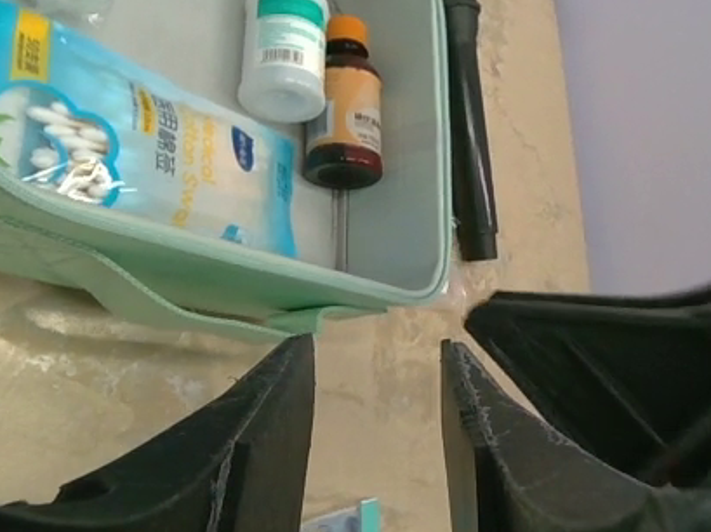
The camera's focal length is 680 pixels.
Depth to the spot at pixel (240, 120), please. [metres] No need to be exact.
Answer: 0.36 m from the camera.
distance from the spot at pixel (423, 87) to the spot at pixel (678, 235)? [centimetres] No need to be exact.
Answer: It's about 45 cm.
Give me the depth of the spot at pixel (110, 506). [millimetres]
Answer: Approximately 65 mm.
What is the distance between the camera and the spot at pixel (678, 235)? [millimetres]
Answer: Maybe 712 mm.
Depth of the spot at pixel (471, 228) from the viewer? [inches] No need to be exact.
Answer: 21 in, roughly.
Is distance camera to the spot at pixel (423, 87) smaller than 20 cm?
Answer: No
